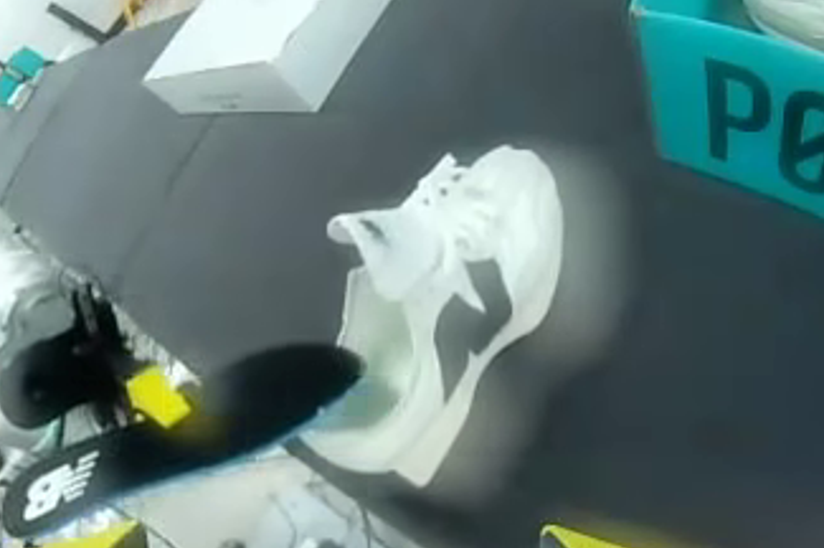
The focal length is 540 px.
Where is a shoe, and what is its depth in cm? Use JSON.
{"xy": [447, 298], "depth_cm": 35.5}
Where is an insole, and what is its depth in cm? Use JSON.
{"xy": [191, 424], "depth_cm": 31.7}
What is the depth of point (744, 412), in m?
0.29
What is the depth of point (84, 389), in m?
0.37
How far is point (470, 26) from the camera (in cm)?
55.3
